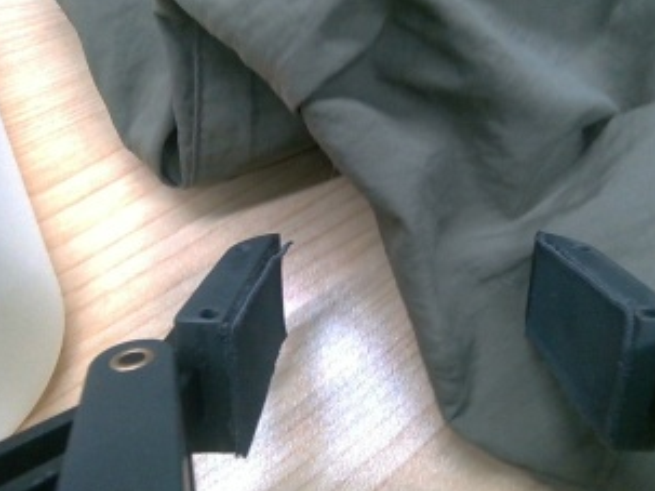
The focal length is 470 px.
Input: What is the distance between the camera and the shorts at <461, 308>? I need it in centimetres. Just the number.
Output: 9.8
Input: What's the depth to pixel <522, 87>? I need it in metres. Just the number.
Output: 0.102
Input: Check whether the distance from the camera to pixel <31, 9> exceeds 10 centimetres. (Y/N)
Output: Y
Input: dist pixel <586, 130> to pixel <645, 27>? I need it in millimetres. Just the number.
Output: 48
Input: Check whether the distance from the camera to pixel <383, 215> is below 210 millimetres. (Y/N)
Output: Y
